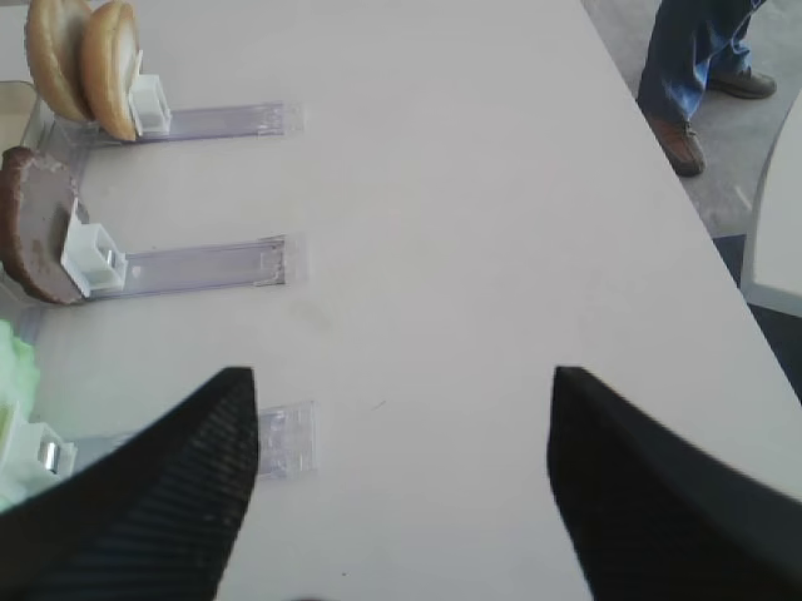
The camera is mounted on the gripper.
Only counting the approach direction, the spare patty at <35, 224> is forward of the fingertip plane by 0.216 m.
From the hand's current position, the spare patty at <35, 224> is to the left.
